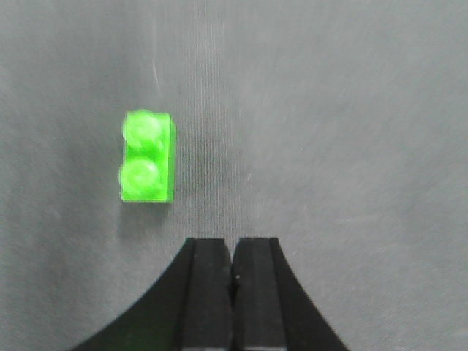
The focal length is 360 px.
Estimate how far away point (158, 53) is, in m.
0.304
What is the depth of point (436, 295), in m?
0.270
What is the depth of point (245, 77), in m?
0.300
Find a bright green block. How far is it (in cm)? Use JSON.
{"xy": [148, 167], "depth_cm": 24.1}
